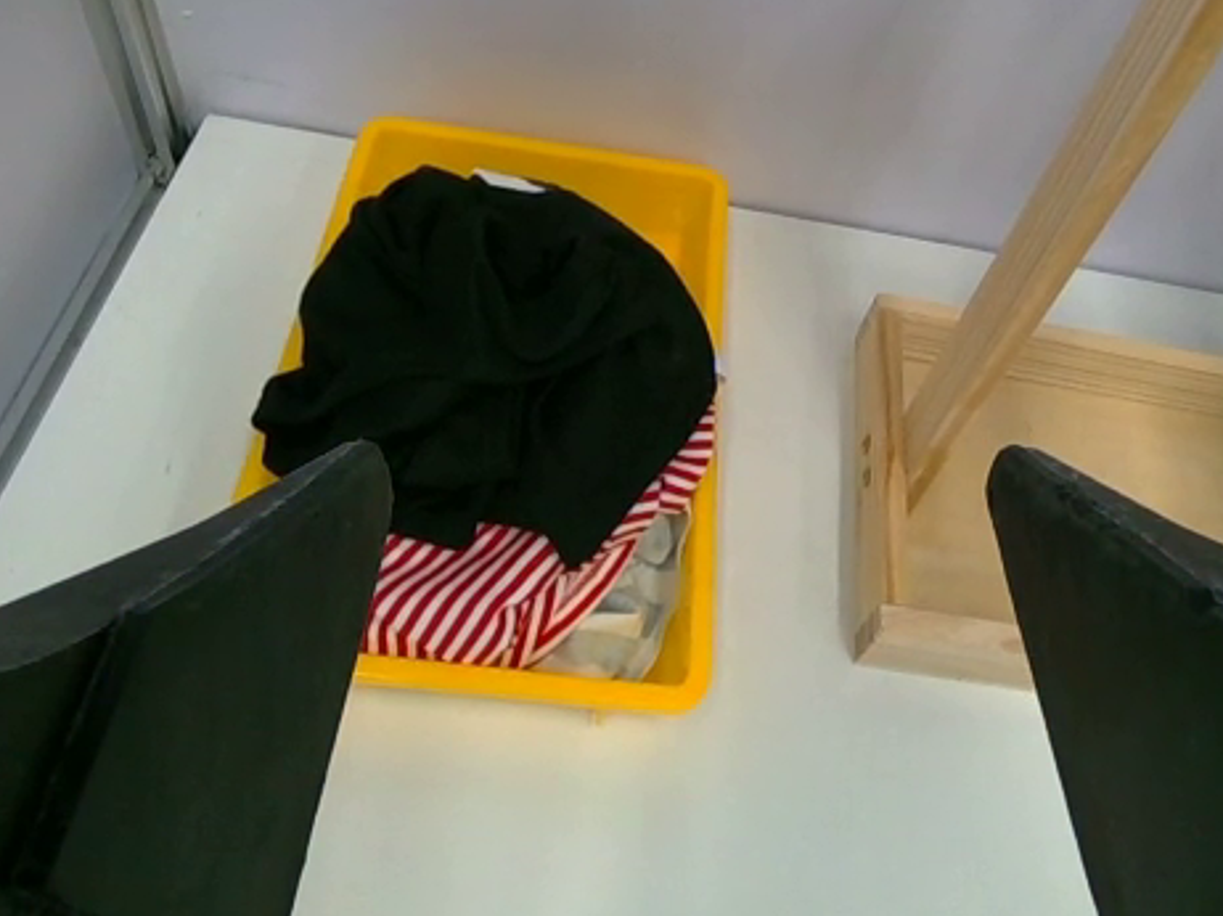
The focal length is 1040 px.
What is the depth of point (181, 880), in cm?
8.8
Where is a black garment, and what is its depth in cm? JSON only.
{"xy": [498, 334], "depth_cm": 45.6}
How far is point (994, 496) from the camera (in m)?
0.150
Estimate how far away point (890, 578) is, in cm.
56.8
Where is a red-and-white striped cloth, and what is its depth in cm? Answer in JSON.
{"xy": [498, 604], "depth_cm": 47.5}
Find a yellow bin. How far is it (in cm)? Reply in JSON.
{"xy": [673, 202], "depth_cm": 72.7}
